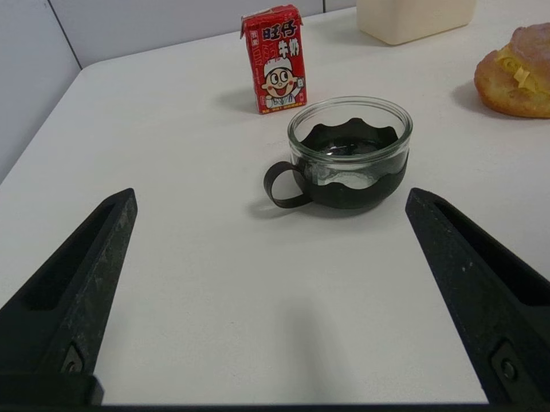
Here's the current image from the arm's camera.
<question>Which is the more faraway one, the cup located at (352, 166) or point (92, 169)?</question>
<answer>Point (92, 169).</answer>
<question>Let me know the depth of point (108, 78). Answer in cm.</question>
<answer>51.6 cm.</answer>
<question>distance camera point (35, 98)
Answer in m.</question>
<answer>0.443 m.</answer>
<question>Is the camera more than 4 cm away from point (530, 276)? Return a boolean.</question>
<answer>True</answer>
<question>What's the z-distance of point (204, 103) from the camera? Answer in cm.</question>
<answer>40.5 cm.</answer>
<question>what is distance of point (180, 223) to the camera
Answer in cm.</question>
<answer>26.3 cm.</answer>
